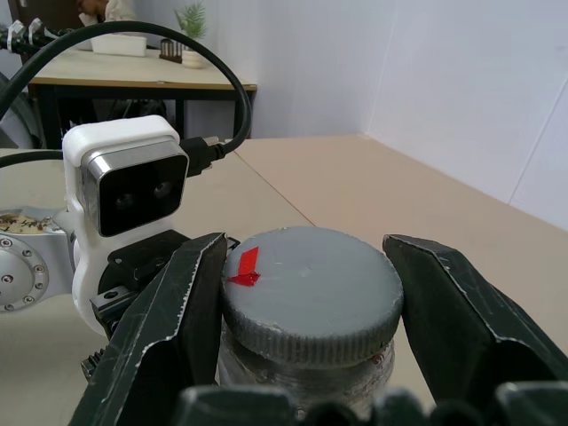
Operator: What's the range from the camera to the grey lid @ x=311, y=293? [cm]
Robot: 8.2 cm
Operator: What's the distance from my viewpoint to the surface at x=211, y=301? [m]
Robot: 0.078 m
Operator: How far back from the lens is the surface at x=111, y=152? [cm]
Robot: 14.0 cm
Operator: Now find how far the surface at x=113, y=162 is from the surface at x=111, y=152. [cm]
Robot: 0.5 cm
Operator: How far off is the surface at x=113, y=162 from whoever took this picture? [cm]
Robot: 13.8 cm
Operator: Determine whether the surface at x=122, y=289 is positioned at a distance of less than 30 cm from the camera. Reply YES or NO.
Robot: YES
